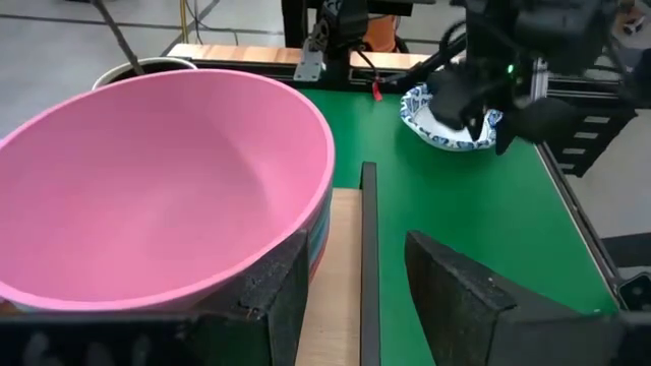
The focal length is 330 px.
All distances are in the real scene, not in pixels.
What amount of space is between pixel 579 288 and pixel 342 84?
50.1 centimetres

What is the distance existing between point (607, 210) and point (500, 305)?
207.1 cm

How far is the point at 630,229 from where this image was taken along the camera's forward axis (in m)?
1.549

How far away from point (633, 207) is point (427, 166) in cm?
177.5

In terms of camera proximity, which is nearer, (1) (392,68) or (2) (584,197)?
(1) (392,68)

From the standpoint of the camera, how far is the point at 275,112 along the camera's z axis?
19.4 centimetres

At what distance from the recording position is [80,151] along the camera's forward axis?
7.00 inches

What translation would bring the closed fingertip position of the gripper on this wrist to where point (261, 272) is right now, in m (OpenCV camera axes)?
(-0.025, 0.001, -0.035)

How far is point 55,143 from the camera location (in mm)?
166

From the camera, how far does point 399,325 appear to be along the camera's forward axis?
0.356 metres

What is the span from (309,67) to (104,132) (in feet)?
1.810

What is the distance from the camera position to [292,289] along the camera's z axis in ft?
0.254

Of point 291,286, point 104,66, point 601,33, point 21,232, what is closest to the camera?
point 291,286

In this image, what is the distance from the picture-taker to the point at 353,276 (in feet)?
0.778

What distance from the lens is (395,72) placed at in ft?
2.210

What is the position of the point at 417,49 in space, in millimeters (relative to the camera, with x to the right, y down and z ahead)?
(673, -1034, 2479)

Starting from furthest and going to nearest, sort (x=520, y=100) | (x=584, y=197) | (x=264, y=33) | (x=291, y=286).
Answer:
(x=264, y=33)
(x=584, y=197)
(x=520, y=100)
(x=291, y=286)

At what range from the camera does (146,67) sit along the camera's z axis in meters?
0.463

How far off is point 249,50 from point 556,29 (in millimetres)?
640

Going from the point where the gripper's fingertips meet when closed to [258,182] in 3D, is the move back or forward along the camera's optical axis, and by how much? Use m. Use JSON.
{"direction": "forward", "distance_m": 0.103}

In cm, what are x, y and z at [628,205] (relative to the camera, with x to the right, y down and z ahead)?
(151.3, 10.0, 164.6)

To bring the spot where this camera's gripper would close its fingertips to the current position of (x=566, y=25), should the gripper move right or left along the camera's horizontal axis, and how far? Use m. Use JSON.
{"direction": "right", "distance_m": 0.198}

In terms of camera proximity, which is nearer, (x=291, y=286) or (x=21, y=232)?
(x=291, y=286)

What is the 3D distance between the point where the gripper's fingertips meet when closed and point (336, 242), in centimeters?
14.9

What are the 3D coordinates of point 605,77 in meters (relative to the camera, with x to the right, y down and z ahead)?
(0.596, -0.233, 0.701)

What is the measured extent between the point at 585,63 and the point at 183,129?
1.184ft

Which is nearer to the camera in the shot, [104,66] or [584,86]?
[584,86]
